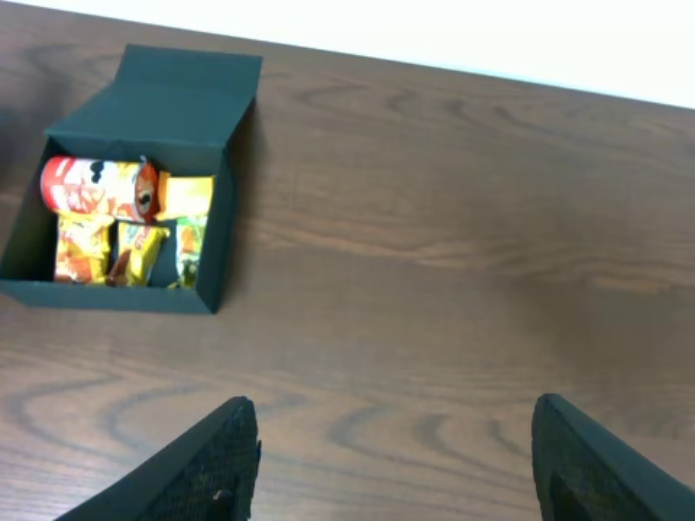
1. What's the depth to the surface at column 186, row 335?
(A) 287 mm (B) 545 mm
(B)
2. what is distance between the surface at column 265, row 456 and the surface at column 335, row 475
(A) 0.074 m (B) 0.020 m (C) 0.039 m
(A)
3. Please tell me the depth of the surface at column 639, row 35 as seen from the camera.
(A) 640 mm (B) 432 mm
(A)
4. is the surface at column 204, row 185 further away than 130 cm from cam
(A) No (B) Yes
(A)
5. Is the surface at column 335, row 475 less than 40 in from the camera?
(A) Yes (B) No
(A)
